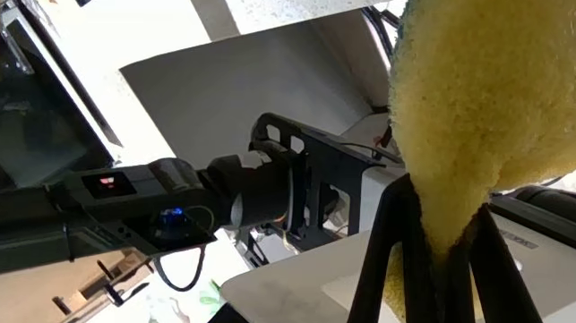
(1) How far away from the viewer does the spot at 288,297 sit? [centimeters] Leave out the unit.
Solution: 34
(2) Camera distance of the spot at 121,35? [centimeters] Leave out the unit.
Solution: 93
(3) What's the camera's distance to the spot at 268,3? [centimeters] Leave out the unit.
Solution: 52
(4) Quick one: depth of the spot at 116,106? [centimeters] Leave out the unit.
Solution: 133
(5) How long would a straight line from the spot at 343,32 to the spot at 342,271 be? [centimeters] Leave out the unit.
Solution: 150
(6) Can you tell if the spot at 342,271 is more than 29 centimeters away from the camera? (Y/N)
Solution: Y
